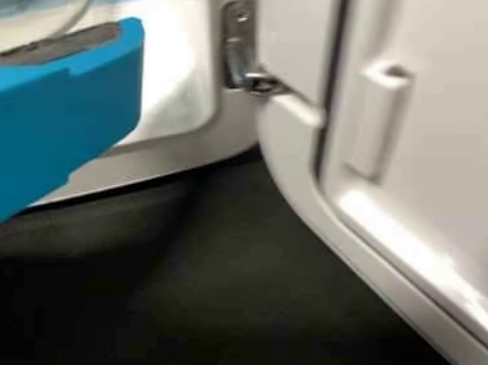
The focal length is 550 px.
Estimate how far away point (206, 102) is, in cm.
19.7
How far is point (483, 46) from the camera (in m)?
0.109
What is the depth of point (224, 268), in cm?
18.9
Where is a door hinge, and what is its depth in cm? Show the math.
Location: (245, 75)
Edges: (227, 2), (259, 94)
Span in pixels = sqrt((259 - 227)^2 + (94 - 2)^2) = 97 px
Actual span ≈ 2.9 cm
Distance = focal length * actual span / span in pixels = 550 * 2.9 / 97 = 16.4 cm
